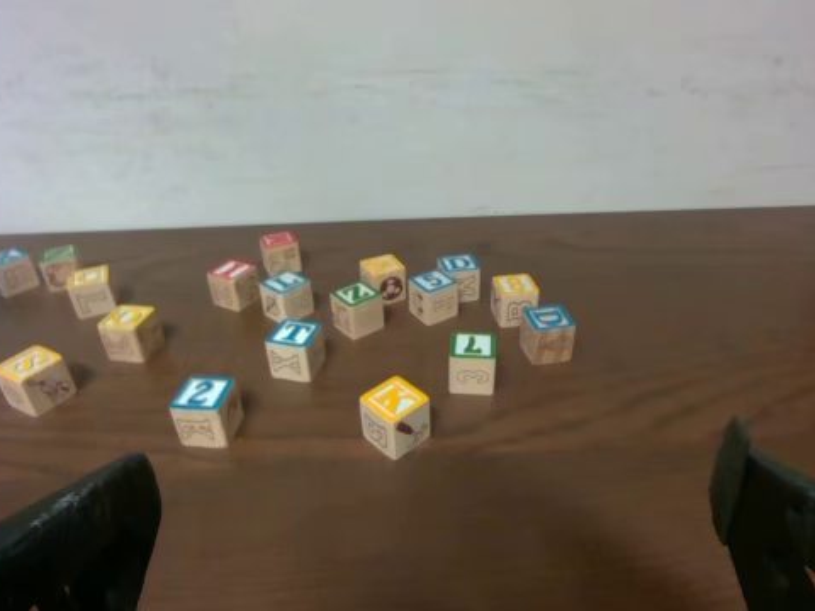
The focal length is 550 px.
### Scanning the image right to left, which of the plain-sided cube at column 396, row 431 or the plain yellow-faced cube at column 34, row 381 would the arm reach last?
the plain yellow-faced cube

### A tray lid slides in from the camera's right side. Which is hidden first: the plain-sided cube at column 396, row 431 or the plain yellow-faced cube at column 34, row 381?
the plain-sided cube

